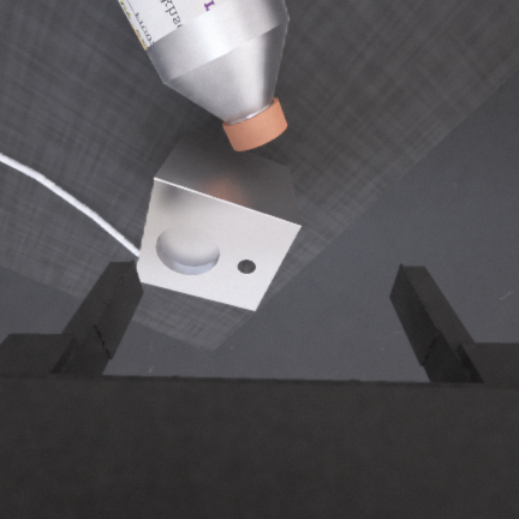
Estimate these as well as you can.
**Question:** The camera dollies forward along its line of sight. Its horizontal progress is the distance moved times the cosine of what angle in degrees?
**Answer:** 51 deg

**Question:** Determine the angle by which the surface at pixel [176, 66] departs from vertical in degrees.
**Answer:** 57 deg

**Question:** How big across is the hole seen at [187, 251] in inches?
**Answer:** 1.2 inches

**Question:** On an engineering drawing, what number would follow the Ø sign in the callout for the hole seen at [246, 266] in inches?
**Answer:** 0.4 inches

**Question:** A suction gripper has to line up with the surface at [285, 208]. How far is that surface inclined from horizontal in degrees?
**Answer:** 90 deg

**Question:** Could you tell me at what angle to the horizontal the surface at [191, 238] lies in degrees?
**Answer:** 0 deg

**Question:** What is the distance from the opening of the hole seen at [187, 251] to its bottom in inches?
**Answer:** 0.3 inches

